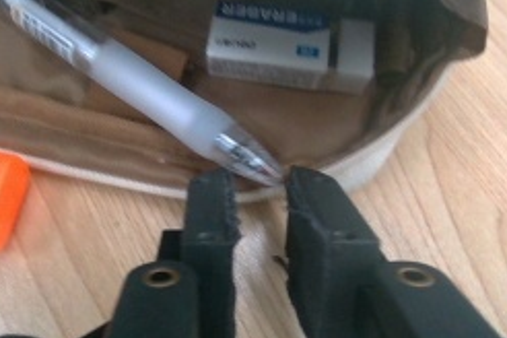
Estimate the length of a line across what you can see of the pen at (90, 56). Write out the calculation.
Actual span ≈ 1.1 cm
Edges: (80, 71), (105, 36)
Span in pixels = √((105 - 80)² + (71 - 36)²) = 43 px
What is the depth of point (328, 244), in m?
0.070
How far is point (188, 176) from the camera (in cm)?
11.1
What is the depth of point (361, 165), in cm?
11.4
